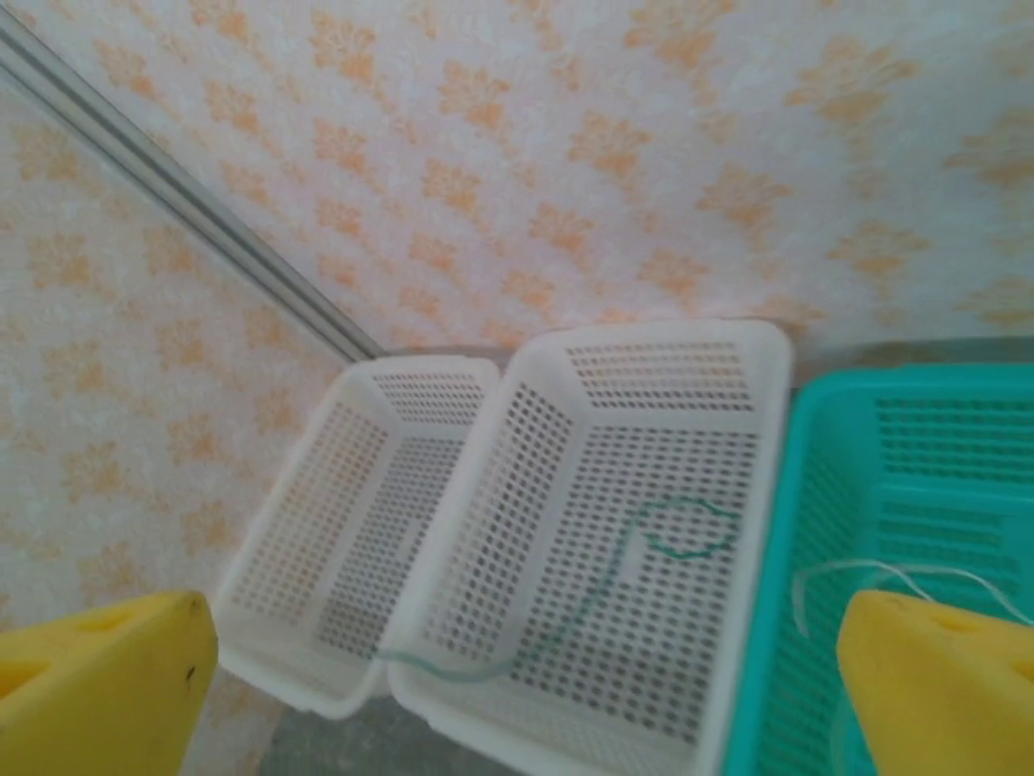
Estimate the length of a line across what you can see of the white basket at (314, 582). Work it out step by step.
Actual span ≈ 35.7 cm
Edges: (279, 697), (406, 358)
Span in the image = √((406 − 279)² + (697 − 358)²) = 362 px
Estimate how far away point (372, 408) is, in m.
0.785
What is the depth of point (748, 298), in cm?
49.2
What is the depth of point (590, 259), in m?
0.517
